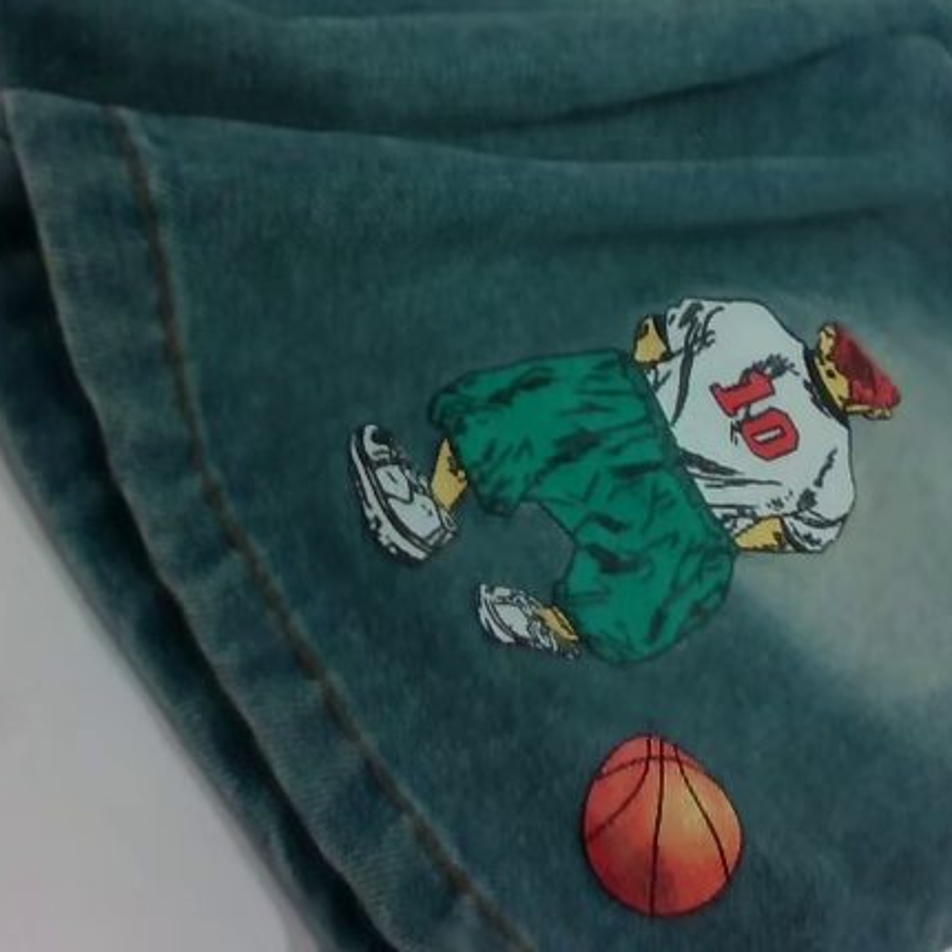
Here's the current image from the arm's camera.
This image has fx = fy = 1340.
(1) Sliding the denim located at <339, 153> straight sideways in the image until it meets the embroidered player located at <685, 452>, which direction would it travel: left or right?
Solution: right
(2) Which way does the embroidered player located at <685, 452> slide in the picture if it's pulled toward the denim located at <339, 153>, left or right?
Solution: left
